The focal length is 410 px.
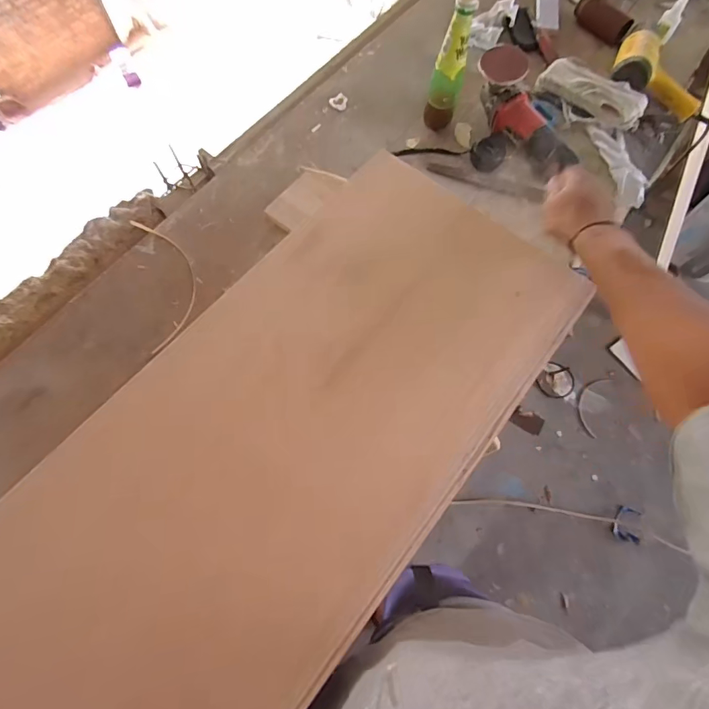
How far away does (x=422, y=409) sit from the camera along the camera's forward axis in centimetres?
41.9

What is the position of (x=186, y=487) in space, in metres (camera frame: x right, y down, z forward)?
(-0.161, 0.127, 0.396)

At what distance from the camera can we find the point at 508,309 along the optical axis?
1.556ft

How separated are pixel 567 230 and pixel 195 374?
1.409 feet

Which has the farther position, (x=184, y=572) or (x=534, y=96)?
(x=534, y=96)

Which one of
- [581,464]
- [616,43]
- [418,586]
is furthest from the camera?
[581,464]

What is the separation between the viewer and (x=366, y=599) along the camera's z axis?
1.183 ft

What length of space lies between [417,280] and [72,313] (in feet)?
1.69

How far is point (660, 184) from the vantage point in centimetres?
161.3

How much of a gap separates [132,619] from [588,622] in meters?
1.34

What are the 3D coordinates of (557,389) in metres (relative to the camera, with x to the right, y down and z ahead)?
(0.741, 0.126, 1.484)

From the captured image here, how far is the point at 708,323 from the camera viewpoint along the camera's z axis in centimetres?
31.5

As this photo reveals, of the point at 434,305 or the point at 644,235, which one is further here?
the point at 644,235

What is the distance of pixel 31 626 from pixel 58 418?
306 mm

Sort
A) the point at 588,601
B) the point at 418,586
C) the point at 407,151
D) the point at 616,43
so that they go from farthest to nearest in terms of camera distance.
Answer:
the point at 588,601 → the point at 616,43 → the point at 407,151 → the point at 418,586

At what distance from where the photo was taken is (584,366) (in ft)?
4.68

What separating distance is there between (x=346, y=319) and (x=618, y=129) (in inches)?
29.25

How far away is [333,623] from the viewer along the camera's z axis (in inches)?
14.04

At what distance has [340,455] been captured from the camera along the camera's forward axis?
399 millimetres

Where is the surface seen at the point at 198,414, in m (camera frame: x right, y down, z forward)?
(-0.154, 0.060, 0.409)

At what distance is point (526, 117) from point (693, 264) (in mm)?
1245

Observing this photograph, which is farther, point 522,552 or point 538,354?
point 522,552

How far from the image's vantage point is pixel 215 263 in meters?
0.69
